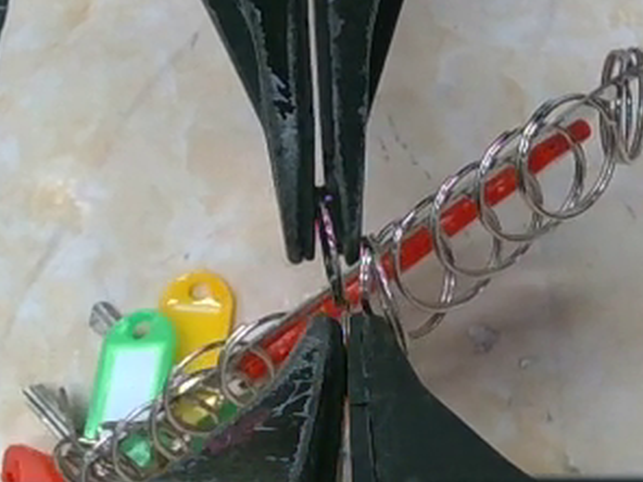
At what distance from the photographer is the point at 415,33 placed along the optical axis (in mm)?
288

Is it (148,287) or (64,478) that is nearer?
(64,478)

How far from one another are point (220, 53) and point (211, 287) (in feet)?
0.282

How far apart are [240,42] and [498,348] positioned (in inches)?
4.71

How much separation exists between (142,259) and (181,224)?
0.016 m

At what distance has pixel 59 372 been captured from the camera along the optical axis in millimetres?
256

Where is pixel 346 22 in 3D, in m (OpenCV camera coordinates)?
(0.004, -0.035, 0.137)

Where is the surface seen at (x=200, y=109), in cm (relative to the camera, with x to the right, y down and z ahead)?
(-4.0, -4.4, 28.5)

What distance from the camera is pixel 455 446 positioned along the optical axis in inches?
3.51

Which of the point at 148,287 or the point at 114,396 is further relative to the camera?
the point at 148,287

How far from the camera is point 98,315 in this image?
10.26 inches

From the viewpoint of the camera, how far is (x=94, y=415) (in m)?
0.241

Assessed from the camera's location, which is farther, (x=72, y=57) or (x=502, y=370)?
(x=72, y=57)

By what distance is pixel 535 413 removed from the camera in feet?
0.774

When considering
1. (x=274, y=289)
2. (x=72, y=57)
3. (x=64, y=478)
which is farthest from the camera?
(x=72, y=57)

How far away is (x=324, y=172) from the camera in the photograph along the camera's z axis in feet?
0.500

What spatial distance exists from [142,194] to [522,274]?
122mm

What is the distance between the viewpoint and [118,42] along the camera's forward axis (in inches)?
11.76

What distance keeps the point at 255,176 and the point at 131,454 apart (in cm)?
9.3

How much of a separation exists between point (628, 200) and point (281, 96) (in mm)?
154

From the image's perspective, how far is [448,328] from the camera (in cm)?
24.8

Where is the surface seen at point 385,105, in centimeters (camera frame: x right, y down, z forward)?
(2.1, -4.5, 27.8)

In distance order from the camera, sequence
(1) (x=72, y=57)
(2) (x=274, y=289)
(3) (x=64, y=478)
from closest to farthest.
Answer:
(3) (x=64, y=478) → (2) (x=274, y=289) → (1) (x=72, y=57)
